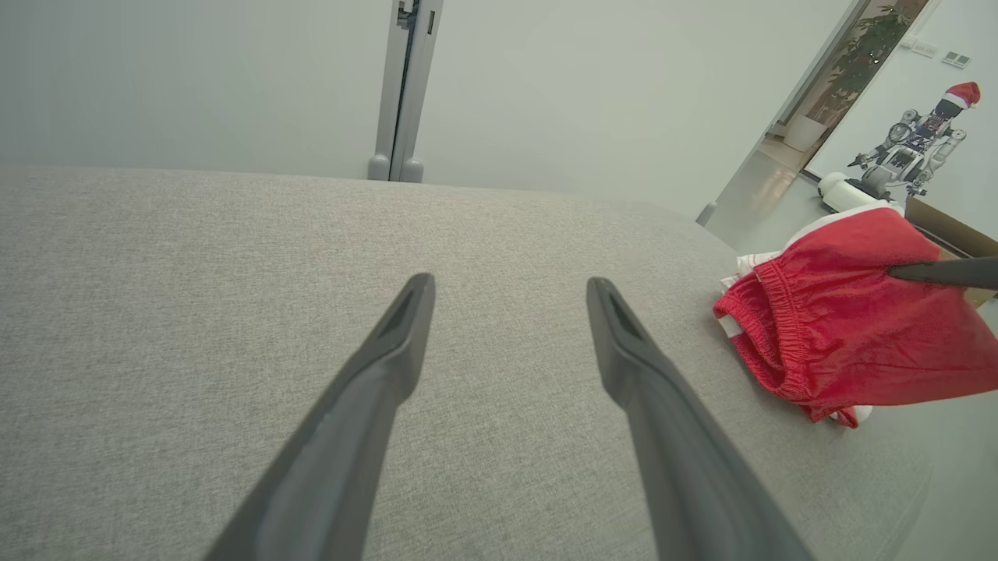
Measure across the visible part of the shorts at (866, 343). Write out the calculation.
Physical size ≈ 15.4 cm
Opposite edges: (797, 233), (904, 404)
Apparent size = √((904 − 797)² + (404 − 233)²) = 202 px
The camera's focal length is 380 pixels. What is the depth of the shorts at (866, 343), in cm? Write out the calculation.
Depth = focal length × physical size / apparent size = 380 × 15.4 / 202 = 29.0 cm
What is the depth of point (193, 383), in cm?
18.7
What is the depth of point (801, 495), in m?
0.267
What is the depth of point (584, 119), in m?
0.871
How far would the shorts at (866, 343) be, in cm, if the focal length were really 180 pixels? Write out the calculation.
Depth = focal length × physical size / apparent size = 180 × 15.4 / 202 = 13.7 cm
